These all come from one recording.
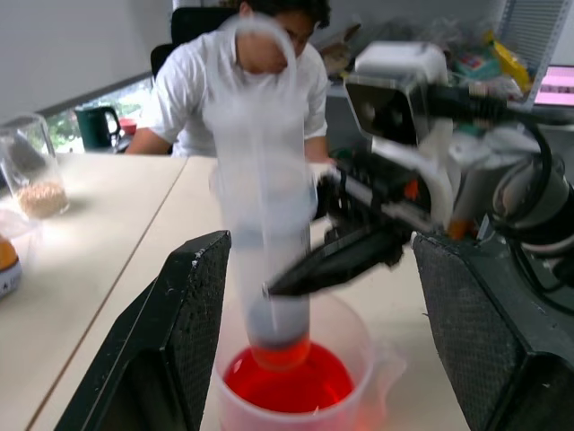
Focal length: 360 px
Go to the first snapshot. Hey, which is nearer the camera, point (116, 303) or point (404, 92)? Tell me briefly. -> Should be point (404, 92).
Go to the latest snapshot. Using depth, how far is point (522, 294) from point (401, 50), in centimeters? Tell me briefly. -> ~14.3 centimeters
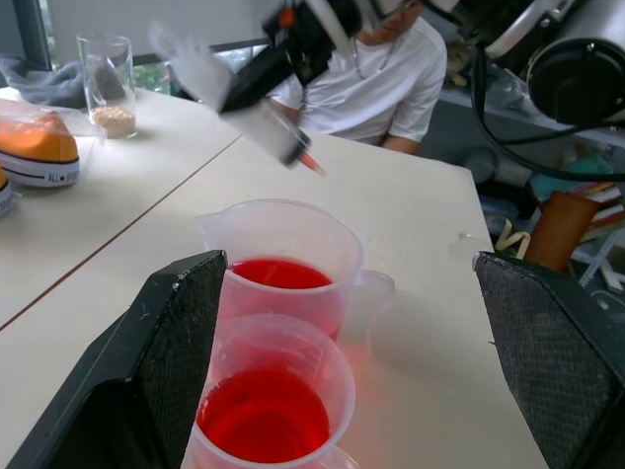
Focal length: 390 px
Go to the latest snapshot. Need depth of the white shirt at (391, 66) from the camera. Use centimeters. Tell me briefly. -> Depth: 91.8 centimeters.
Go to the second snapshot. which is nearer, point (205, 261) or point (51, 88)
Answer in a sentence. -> Point (205, 261) is the nearer one.
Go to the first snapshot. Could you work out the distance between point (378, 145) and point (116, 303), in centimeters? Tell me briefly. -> roughly 29.5 centimeters
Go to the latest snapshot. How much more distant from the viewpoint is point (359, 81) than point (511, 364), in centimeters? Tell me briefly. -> About 85.9 centimeters.
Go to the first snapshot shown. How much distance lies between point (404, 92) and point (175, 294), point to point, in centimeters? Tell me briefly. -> Roughly 13.8 centimeters in a straight line.
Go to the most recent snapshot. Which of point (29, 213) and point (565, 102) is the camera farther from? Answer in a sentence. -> I'd go with point (29, 213).
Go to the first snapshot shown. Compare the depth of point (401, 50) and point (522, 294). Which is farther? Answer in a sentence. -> The more distant is point (401, 50).
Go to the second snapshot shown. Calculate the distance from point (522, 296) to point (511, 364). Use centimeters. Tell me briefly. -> approx 1.5 centimeters
